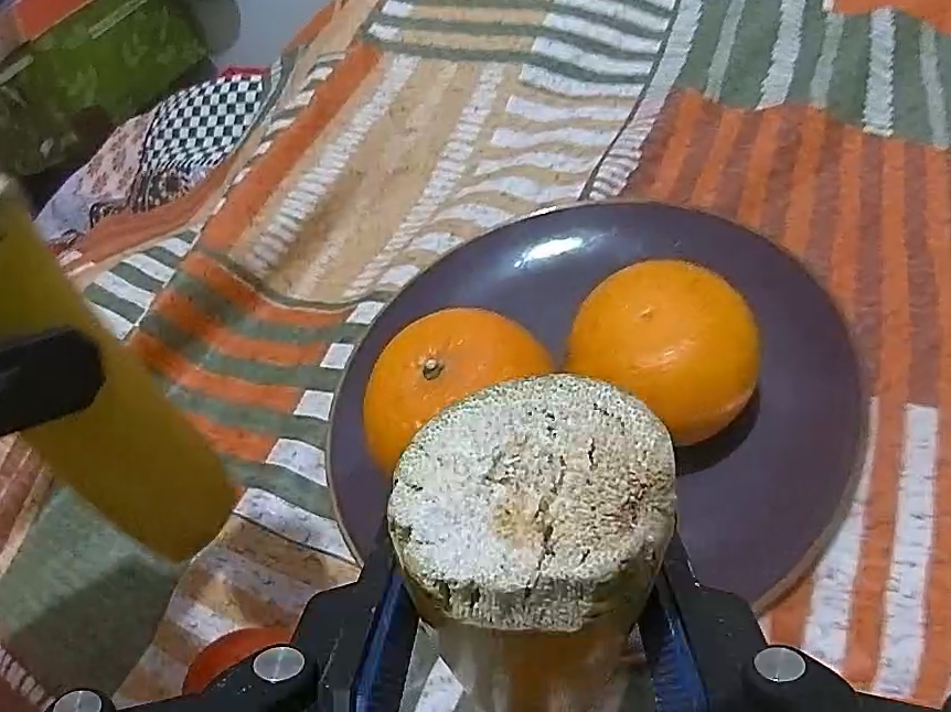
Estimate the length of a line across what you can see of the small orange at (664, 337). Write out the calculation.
True size ≈ 6.1 cm
Edge pixels: (593, 290), (752, 395)
Size in pixels = sqrt((752 - 593)^2 + (395 - 290)^2) = 191 px
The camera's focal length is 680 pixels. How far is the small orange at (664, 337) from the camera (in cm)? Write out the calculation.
Distance = focal length * true size / size in pixels = 680 * 6.1 / 191 = 21.7 cm
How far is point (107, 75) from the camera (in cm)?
116.0
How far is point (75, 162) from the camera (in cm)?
121.4
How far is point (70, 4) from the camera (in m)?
1.035
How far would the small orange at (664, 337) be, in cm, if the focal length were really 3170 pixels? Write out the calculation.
Distance = focal length * true size / size in pixels = 3170 * 6.1 / 191 = 101.2 cm
